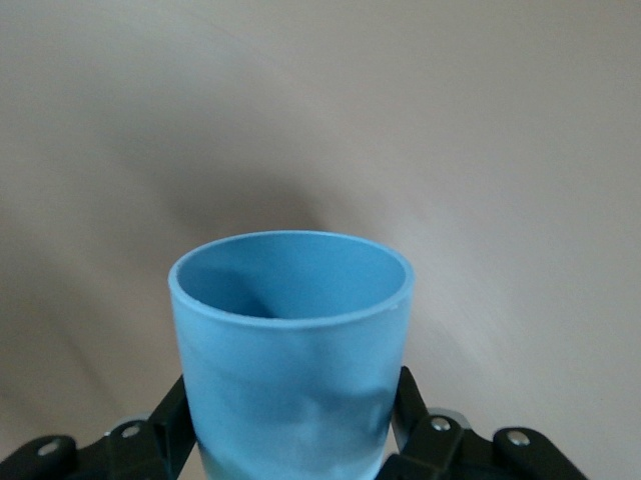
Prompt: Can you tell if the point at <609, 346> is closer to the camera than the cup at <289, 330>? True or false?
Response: False.

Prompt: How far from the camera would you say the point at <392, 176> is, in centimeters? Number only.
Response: 23.3

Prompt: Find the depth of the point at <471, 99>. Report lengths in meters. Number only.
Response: 0.229

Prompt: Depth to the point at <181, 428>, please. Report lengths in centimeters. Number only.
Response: 13.0

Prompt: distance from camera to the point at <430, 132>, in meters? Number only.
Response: 0.231

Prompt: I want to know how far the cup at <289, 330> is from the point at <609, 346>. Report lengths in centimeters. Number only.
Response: 23.1

